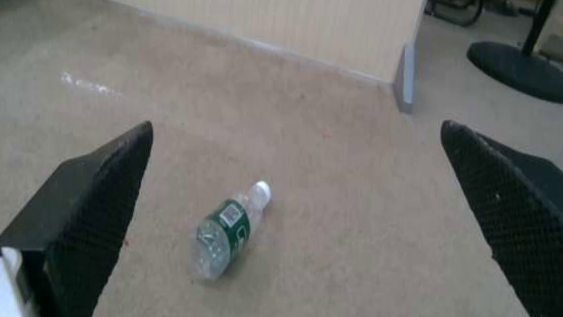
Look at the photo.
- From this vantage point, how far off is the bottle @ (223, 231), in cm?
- Approximately 42.9 cm.
